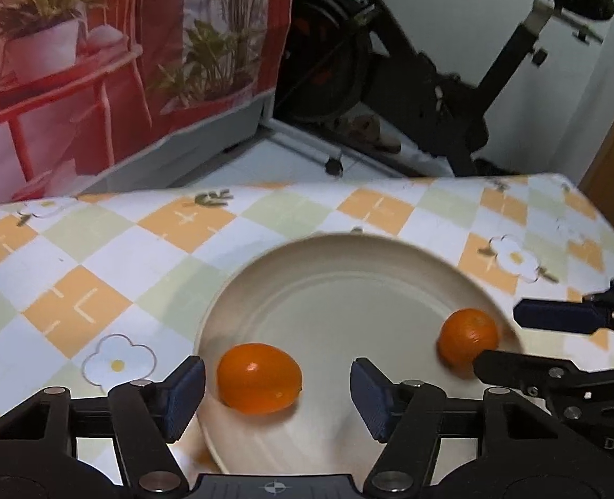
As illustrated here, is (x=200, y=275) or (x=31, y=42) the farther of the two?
(x=31, y=42)

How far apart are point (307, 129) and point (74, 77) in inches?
32.39

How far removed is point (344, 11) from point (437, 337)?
40.89 inches

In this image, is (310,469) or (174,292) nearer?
(310,469)

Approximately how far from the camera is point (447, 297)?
0.835 feet

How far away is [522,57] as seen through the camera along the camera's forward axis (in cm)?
81.4

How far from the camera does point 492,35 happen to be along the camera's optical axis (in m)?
1.03

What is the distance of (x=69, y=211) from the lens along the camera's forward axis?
0.911 ft

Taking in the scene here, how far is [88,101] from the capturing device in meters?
0.62

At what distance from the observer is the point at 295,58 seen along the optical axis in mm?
1144

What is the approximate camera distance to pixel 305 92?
1211mm

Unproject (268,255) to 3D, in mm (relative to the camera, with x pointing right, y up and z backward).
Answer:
(-23, -3, -236)

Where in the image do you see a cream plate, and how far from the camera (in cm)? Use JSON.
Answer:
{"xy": [336, 285], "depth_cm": 25.1}

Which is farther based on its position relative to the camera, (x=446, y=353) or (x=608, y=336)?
(x=608, y=336)

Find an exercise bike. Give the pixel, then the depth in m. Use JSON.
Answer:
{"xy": [424, 96], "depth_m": 1.007}

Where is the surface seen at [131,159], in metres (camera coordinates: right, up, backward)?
(-0.386, 0.207, -0.803)

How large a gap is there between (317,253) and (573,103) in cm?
125.5

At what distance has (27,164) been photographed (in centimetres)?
56.2

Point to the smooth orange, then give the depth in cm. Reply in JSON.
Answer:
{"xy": [258, 378], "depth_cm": 17.2}

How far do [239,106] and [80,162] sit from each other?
19.70 inches
